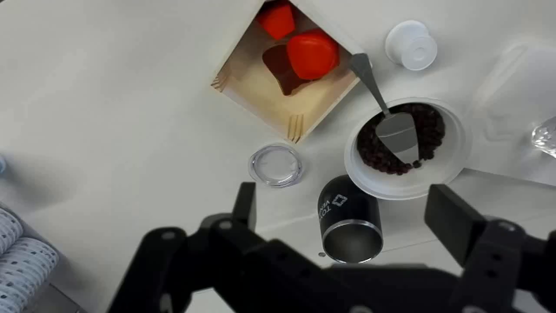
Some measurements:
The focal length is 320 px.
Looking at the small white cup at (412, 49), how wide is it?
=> 50 mm
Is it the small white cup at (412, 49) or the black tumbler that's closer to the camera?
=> The small white cup
